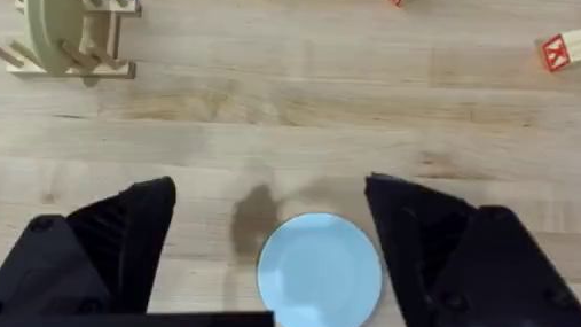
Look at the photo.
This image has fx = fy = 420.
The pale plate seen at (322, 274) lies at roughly 16 inches from the camera.
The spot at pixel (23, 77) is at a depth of 17 inches.
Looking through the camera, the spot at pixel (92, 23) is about 17 inches away.
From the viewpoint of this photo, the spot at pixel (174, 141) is 16 inches away.
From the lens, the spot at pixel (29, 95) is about 17 inches away.
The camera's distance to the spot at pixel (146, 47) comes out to 17 inches.
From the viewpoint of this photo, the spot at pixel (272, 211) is 16 inches away.
